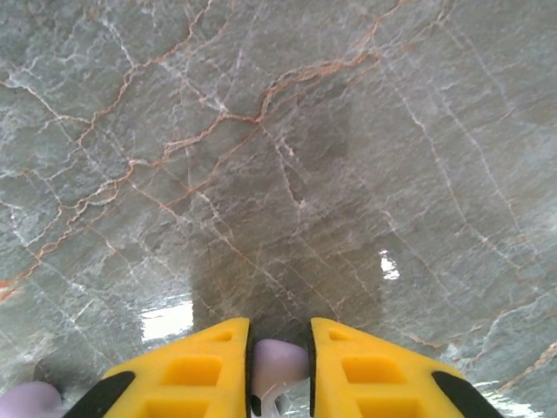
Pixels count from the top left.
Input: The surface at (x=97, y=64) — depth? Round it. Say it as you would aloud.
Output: Eight centimetres.
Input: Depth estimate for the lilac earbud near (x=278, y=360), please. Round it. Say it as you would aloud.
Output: Nine centimetres.
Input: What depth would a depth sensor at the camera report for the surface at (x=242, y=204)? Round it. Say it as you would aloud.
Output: Nine centimetres.
